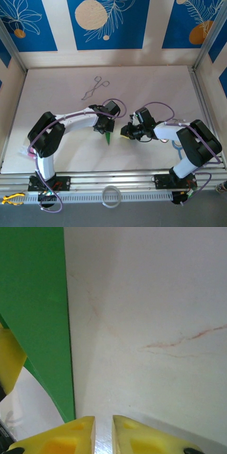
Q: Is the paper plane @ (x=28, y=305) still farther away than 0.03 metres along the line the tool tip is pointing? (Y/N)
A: Y
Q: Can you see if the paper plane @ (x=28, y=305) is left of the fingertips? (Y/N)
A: Y
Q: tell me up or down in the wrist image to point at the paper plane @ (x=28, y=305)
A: up
